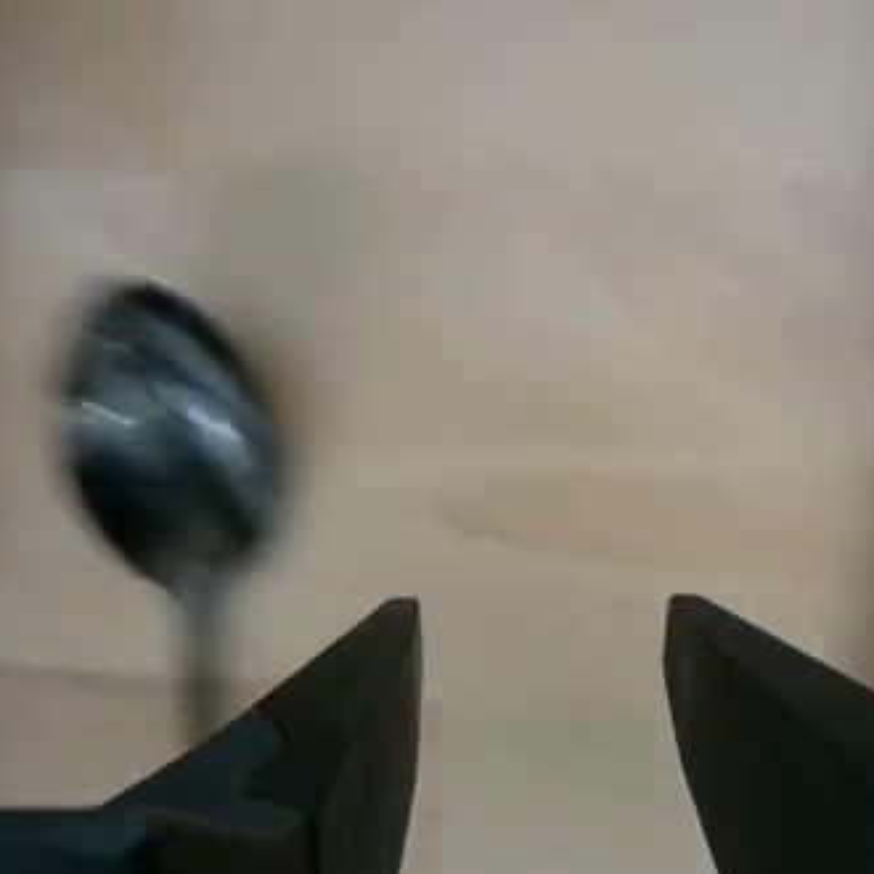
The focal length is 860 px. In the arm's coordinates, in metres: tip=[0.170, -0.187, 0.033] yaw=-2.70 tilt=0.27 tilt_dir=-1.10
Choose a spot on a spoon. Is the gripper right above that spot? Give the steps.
Spoon: pixel (170, 464)
Spot straight below the gripper: (506, 560)
Gap right in the image ≈ -0.058 m
Gap up in the image ≈ 0.020 m
Image right, in the arm's axes = (cos(yaw), sin(yaw)) = (cos(-2.70), sin(-2.70)) = (-0.904, -0.427)
Image up, in the arm's axes = (-sin(yaw), cos(yaw)) = (0.427, -0.904)
Move = gap right × image right + gap up × image up = -0.058 × (-0.904, -0.427) + 0.020 × (0.427, -0.904) = (0.061, 0.007) m
New position = tip + move = (0.170, -0.187) + (0.061, 0.007) = (0.231, -0.180) m
Length of the move = √(0.061² + 0.007²) = 0.061 m
Lined up (within 0.02 m)? 0.061 ≥ 0.02, so no
